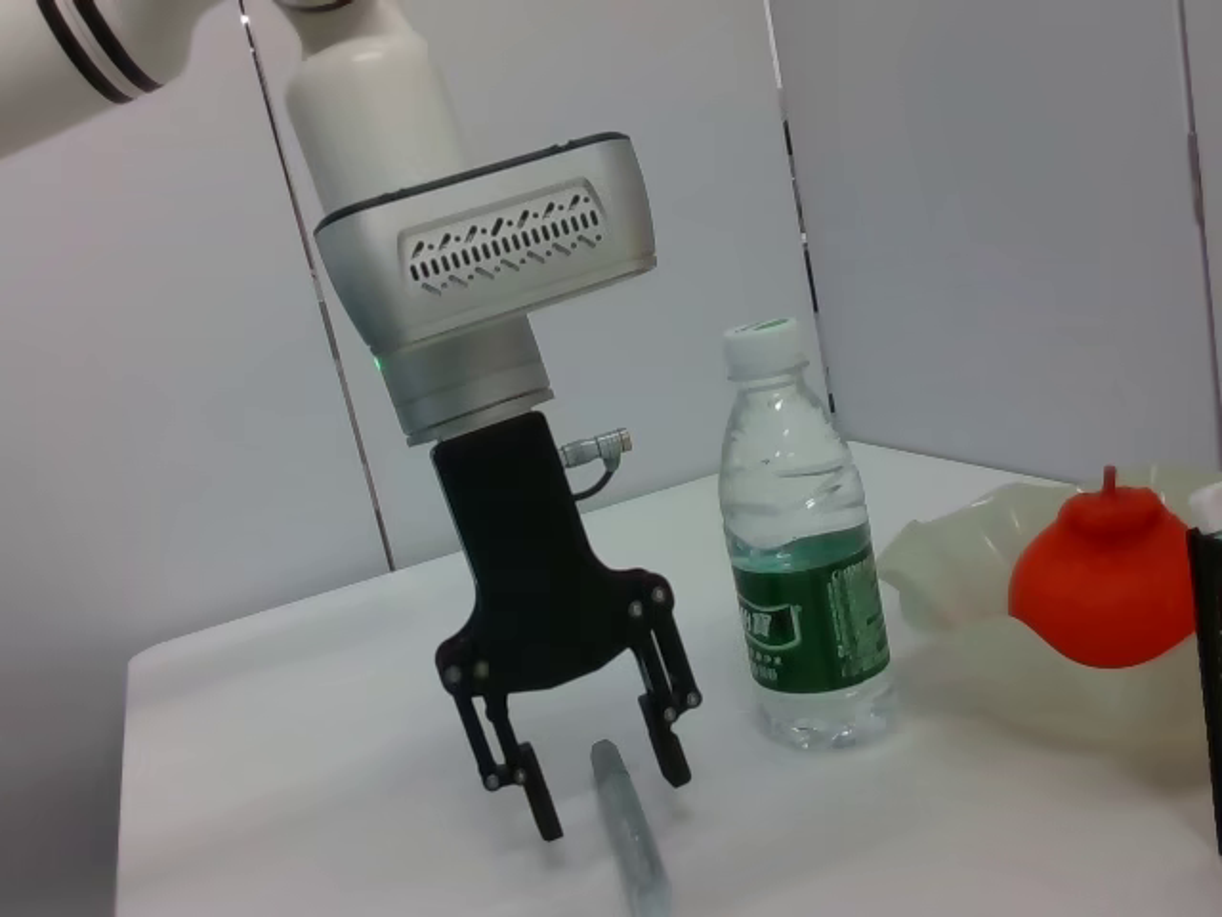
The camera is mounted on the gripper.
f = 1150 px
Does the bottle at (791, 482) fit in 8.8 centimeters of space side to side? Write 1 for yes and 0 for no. 1
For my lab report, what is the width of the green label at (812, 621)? About 5.6 centimeters across.
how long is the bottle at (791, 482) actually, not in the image Roughly 18.0 centimeters at its longest.
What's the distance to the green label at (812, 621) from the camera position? Estimated at 47.3 centimeters.
